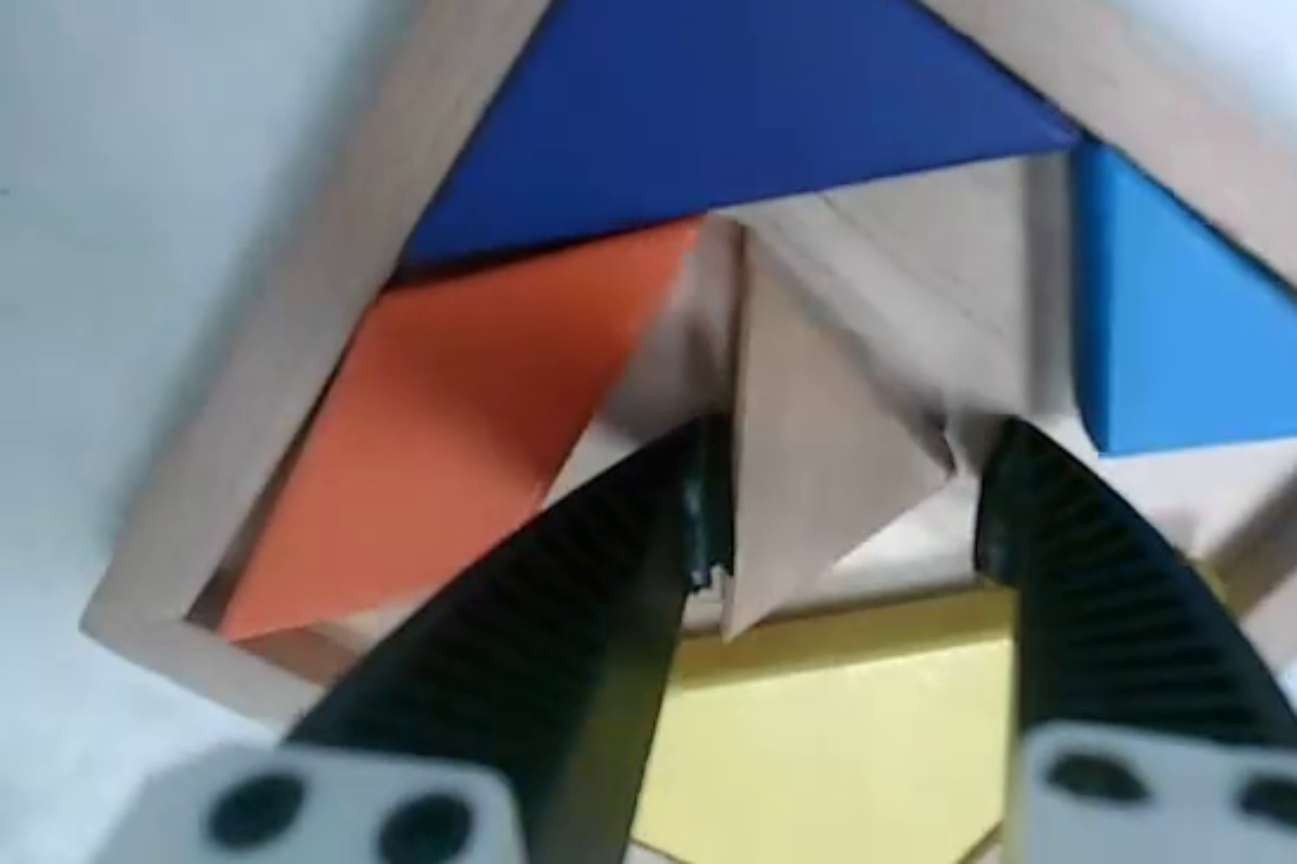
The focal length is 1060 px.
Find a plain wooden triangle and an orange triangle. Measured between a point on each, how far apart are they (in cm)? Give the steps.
Plain wooden triangle: pixel (817, 420), depth ≈ 12.1 cm
Orange triangle: pixel (462, 420), depth ≈ 11.7 cm
Difference across the image ≈ 3.9 cm
Depth difference = 12.1 - 11.7 = 0.4 cm
Distance = √(difference across the image² + depth difference²) = √(3.9² + 0.4²) = 3.9 cm
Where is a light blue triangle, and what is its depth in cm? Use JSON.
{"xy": [1182, 323], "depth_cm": 11.3}
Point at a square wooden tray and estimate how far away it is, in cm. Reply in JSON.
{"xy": [306, 304], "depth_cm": 11.3}
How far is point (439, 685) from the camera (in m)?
0.087
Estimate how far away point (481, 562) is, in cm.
10.1
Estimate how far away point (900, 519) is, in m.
0.131
